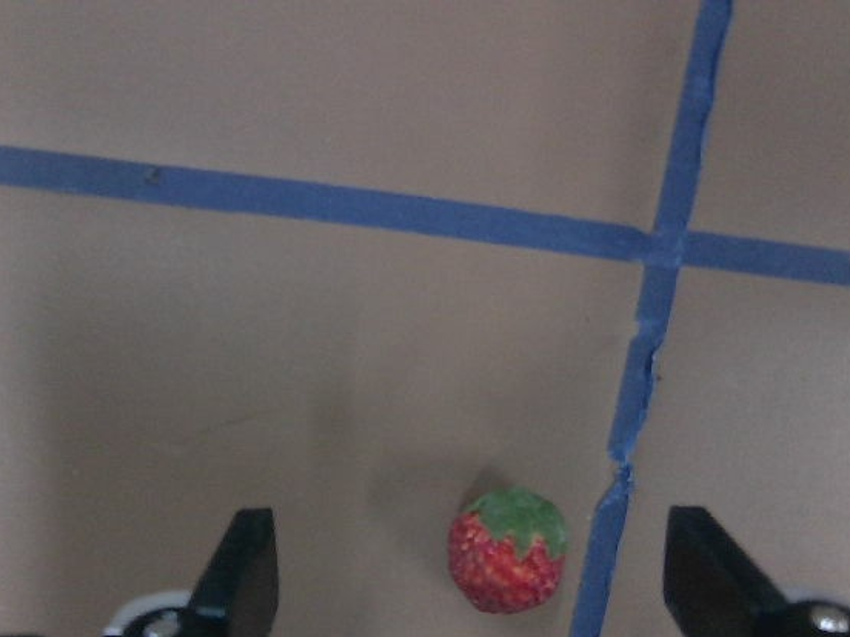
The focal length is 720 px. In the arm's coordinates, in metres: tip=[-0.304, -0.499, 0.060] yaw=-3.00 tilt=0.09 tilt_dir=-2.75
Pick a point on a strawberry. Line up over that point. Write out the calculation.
Strawberry: at (505, 537)
Going straight down, the gripper lands at: (445, 468)
Gap right in the picture ~ 0.013 m
Gap up in the picture ~ -0.011 m
Picture right, in the arm's axes = (cos(yaw), sin(yaw)) = (cos(-3.00), sin(-3.00)) = (-0.990, -0.141)
Picture up, in the arm's axes = (-sin(yaw), cos(yaw)) = (0.141, -0.990)
Move = gap right * picture right + gap up * picture up = 0.013 * (-0.990, -0.141) + (-0.011) * (0.141, -0.990) = (-0.014, 0.009) m
Target = tip + move = (-0.304, -0.499) + (-0.014, 0.009) = (-0.318, -0.490) m
Distance to move = sqrt((-0.014)**2 + 0.009**2) = 0.017 m
Lined up before moving (within 0.02 m)? 0.017 < 0.02, so yes
